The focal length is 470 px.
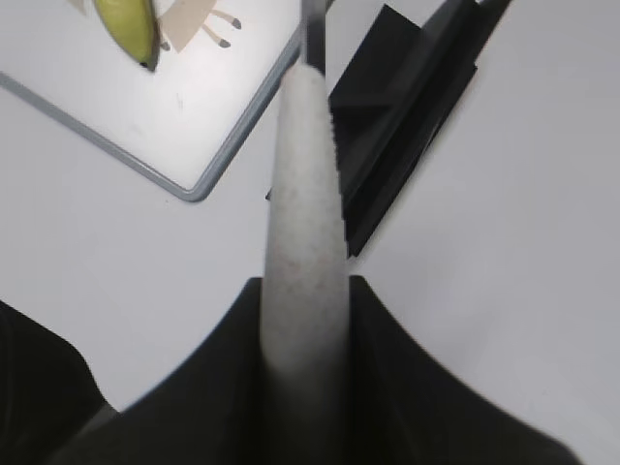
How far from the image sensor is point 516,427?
0.204ft

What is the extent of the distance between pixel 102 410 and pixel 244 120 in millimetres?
231

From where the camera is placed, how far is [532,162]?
344 mm

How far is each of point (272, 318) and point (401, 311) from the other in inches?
10.61

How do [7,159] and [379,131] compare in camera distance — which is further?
[7,159]

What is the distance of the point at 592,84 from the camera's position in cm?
34.1

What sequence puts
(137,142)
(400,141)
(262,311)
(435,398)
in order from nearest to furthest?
(435,398), (262,311), (400,141), (137,142)

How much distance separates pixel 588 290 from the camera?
1.166 feet

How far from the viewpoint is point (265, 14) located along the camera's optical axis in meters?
0.32

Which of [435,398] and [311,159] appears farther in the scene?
[311,159]

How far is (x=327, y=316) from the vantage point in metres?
0.09

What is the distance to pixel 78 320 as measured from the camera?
1.097 ft

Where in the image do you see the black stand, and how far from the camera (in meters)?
(407, 108), 0.212 meters

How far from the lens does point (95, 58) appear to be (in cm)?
31.4

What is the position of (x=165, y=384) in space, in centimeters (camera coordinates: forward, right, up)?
(7.5, -2.3, -2.6)

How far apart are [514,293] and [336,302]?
29.8 centimetres

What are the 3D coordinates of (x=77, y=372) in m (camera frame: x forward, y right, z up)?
(0.338, -0.165, -0.111)

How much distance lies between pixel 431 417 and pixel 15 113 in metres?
0.34
